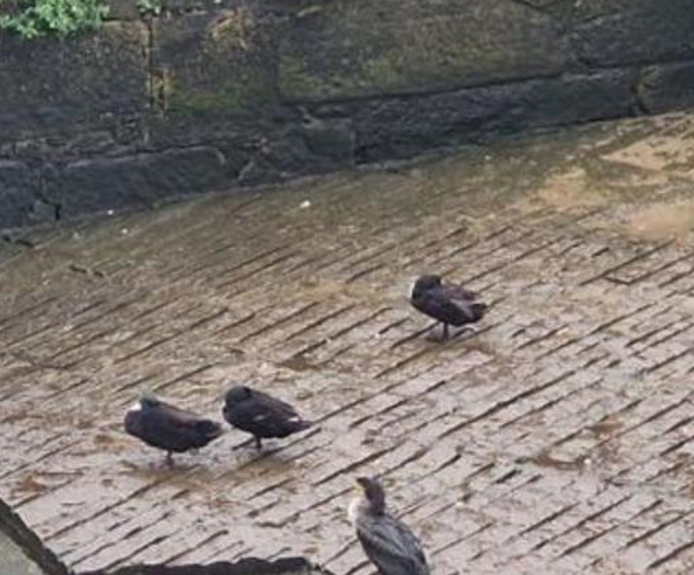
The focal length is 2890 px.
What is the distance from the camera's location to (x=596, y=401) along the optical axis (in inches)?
383

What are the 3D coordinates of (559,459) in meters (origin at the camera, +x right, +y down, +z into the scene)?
(0.69, 0.56, 9.35)

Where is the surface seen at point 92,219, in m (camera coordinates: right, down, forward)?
(-1.02, -0.27, 11.54)

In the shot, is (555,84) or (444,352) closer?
(444,352)

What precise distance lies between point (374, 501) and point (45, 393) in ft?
6.31

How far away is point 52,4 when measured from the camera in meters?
11.1

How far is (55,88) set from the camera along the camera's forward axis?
445 inches

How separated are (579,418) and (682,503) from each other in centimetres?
65

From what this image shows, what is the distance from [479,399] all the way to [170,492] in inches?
45.5

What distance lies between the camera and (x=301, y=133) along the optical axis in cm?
1179

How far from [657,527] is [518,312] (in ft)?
5.49

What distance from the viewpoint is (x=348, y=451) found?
9.48 metres

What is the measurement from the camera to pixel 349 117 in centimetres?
1182

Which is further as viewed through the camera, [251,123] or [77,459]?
[251,123]

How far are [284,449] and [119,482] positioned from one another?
0.56 m

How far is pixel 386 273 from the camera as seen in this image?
1084 centimetres

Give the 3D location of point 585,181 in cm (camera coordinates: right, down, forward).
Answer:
(95, -43, 1160)

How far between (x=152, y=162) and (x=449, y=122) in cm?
127

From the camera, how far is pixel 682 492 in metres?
9.13

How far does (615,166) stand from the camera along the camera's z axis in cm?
1175
